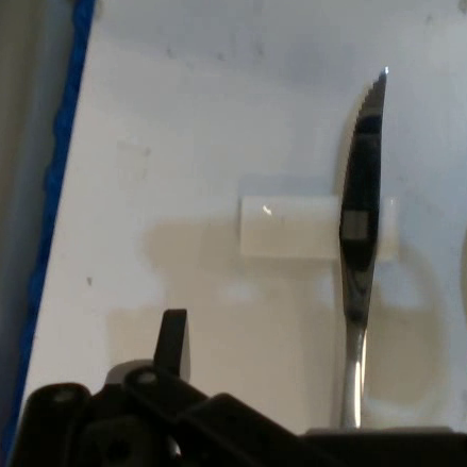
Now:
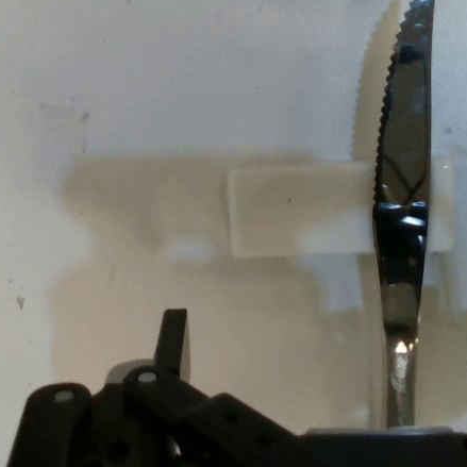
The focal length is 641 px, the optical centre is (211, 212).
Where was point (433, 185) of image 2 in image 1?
[381, 214]
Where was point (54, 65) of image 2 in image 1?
[128, 116]
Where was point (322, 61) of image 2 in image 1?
[313, 123]
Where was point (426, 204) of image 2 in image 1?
[375, 226]
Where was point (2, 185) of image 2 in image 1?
[85, 197]
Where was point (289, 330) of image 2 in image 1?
[279, 316]
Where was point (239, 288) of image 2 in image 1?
[245, 282]
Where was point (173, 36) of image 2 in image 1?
[211, 100]
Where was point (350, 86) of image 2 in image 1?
[332, 141]
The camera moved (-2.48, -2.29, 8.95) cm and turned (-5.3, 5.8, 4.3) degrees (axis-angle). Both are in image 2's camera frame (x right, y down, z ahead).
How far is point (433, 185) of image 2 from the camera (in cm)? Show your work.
Match in image 1: (381, 214)
Lens distortion: small
Without the rotation = (381, 214) rotated by (5.3, -5.8, -4.3) degrees = (311, 145)
Parallax in x = 311 - 433 = -122 px
Pixels from centre = 311 - 211 = 100 px
Depth = (focal length * move right - pixels from centre * move ahead) / parallax = (641 * (-2.48) - 100 * 8.95) / (-122) = (-1589.68 - 895) / (-122) = -2484.68 / (-122) = 20.4 cm
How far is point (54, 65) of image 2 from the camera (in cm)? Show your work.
Match in image 1: (128, 116)
Lens distortion: small
Without the rotation = (128, 116) rotated by (5.3, -5.8, -4.3) degrees = (49, 61)
Parallax in x = 49 - 54 = -5 px, too small to triangulate
Depth by eye: about 23.6 cm
